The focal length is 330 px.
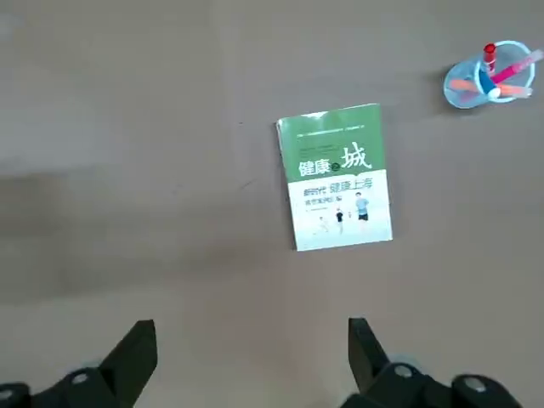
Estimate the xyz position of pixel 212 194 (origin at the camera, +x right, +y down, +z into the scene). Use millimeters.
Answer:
(-115, -22, 629)

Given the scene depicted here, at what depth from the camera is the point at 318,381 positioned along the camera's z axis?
685mm

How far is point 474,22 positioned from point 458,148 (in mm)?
220

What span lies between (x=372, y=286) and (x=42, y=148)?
69.3 cm

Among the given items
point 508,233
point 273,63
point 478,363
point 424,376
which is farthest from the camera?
point 478,363

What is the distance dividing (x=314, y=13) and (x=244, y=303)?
22.01 inches

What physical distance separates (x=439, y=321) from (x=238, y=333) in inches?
16.12

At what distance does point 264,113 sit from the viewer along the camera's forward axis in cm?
60.5

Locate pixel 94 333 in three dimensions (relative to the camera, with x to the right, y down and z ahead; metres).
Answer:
(-0.370, 0.266, 0.677)

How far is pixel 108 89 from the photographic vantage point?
23.75 inches

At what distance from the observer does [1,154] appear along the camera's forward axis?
623 millimetres

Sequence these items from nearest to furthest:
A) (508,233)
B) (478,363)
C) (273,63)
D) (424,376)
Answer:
(424,376)
(273,63)
(508,233)
(478,363)

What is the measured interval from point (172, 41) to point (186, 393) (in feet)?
2.31

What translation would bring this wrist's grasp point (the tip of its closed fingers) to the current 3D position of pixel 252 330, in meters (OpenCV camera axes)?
(-0.033, 0.200, 0.515)

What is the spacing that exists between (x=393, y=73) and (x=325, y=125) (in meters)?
0.17

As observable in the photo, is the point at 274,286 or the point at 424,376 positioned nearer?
the point at 424,376

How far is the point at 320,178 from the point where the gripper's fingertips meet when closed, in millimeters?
447

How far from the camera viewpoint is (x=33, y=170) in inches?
24.70

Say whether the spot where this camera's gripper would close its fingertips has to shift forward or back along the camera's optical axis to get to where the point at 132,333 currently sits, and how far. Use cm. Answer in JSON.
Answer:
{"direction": "back", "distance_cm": 2.6}

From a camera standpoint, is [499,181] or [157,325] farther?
[157,325]

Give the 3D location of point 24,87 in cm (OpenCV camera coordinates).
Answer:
(-46.0, -21.9, 60.4)

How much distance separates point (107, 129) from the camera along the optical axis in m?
0.61

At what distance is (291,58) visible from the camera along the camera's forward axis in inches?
23.24

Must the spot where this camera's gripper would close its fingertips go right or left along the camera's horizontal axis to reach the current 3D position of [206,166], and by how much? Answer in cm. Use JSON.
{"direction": "left", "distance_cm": 11.8}

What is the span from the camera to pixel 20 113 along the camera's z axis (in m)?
0.61

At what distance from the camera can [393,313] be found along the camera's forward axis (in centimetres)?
66.0

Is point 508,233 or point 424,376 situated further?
point 508,233
